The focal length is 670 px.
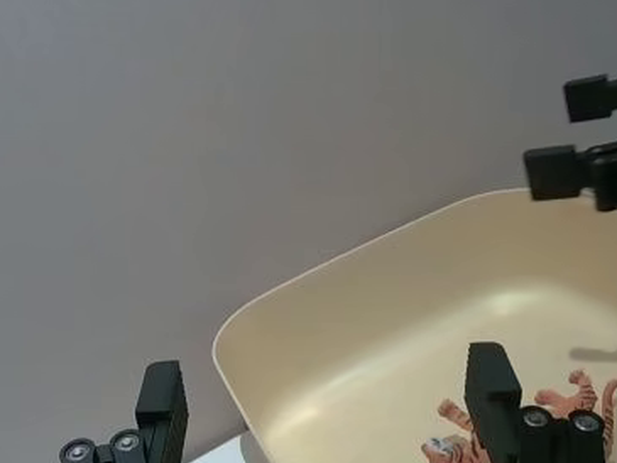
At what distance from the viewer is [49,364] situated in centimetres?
35.8

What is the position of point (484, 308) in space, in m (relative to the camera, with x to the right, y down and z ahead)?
(0.121, 0.053, 0.461)

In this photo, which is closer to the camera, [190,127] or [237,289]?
[190,127]

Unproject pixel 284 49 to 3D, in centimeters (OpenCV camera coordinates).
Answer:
(-1.4, -10.2, 37.5)

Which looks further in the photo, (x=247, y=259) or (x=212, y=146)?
(x=247, y=259)

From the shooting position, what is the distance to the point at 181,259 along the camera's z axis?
0.378 metres

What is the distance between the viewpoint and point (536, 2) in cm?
45.0

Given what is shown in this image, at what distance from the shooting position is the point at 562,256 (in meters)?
0.433

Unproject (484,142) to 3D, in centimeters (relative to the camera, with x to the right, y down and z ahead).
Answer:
(12.0, -6.1, 46.1)

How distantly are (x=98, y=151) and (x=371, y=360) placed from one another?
0.713 ft

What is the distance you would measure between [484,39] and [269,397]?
0.878 ft

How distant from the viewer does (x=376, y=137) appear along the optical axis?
0.418m

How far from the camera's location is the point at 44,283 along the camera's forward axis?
34.5 cm

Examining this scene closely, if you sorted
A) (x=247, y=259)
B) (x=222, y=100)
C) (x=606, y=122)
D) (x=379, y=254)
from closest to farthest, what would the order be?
(x=222, y=100)
(x=247, y=259)
(x=379, y=254)
(x=606, y=122)

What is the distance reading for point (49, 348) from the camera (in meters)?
0.355

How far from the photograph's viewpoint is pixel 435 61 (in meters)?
0.425

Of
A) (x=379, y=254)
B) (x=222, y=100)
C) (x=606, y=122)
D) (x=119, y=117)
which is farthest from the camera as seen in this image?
(x=606, y=122)

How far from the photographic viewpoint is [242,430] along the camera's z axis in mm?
425

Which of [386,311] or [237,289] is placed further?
[386,311]

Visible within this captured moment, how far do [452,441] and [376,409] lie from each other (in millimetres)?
82

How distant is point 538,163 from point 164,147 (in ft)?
0.649

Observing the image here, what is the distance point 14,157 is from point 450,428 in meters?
0.271

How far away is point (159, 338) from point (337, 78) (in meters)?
0.185
